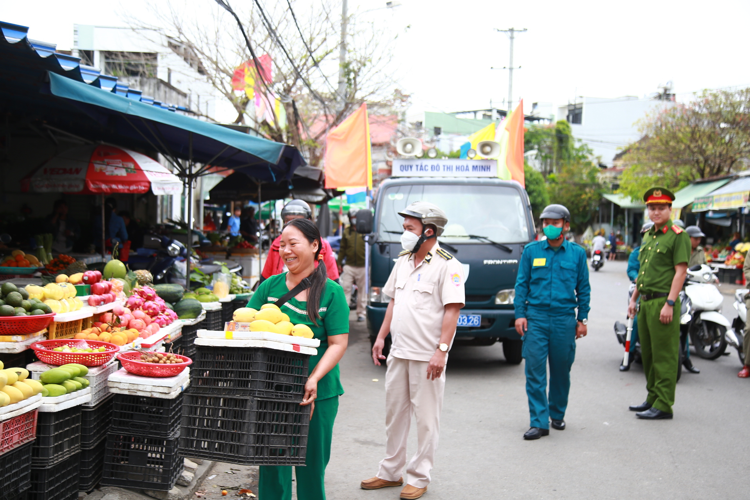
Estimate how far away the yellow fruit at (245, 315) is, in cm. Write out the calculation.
Edge pixels: (234, 311), (258, 311)
True size ≈ 11.3 cm
Size in pixels = 258 − 234 = 24 px
Focal length ≈ 610 px
Distance from the camera = focal length × true size / size in pixels = 610 × 11.3 / 24 = 287.2 cm
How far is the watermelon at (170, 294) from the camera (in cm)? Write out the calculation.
Edge pixels: (153, 288), (183, 288)
True size ≈ 33.0 cm
Size in pixels = 183 − 153 = 30 px
Distance from the camera = focal length × true size / size in pixels = 610 × 33.0 / 30 = 671.0 cm
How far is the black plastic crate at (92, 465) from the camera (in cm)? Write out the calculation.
Edge pixels: (104, 438), (80, 491)
True size ≈ 36.2 cm
Size in pixels = √((104 − 80)² + (491 − 438)²) = 58 px
Distance from the camera = focal length × true size / size in pixels = 610 × 36.2 / 58 = 380.7 cm
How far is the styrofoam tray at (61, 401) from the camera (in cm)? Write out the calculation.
Edge pixels: (38, 407), (91, 396)
True size ≈ 30.5 cm
Size in pixels = √((91 − 38)² + (407 − 396)²) = 54 px
Distance from the camera = focal length × true size / size in pixels = 610 × 30.5 / 54 = 344.5 cm
